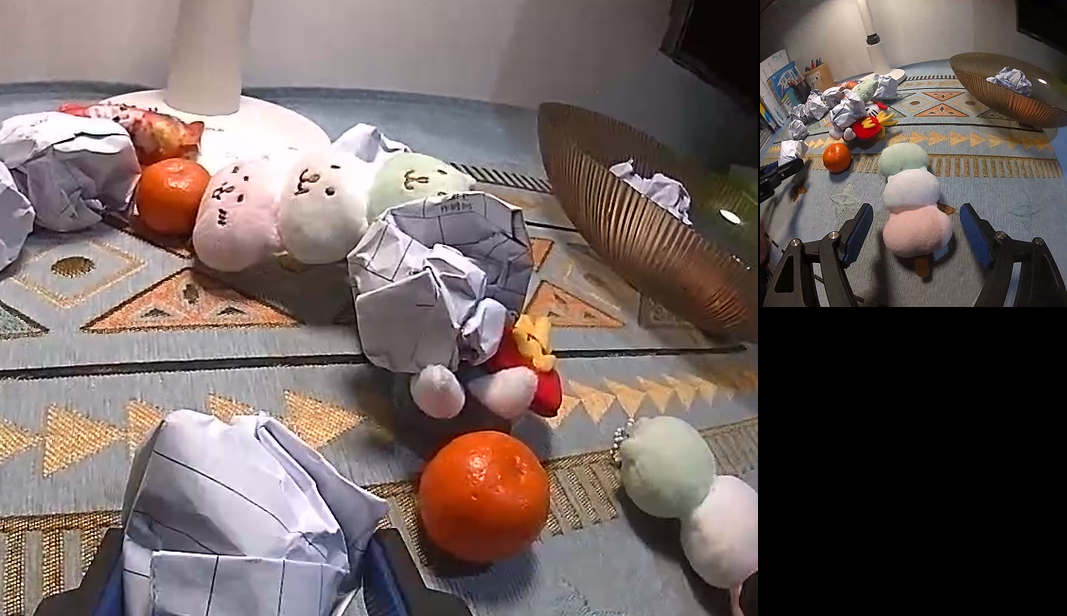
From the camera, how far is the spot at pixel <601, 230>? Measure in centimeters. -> 33.6 cm.
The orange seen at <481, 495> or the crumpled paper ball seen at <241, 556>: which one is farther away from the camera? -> The orange.
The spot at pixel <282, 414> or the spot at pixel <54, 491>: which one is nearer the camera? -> The spot at pixel <54, 491>.
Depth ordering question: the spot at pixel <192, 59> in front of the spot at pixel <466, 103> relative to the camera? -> Yep.
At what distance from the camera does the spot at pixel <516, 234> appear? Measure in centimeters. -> 18.3 cm.
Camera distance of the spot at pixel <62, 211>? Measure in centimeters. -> 22.5 cm.
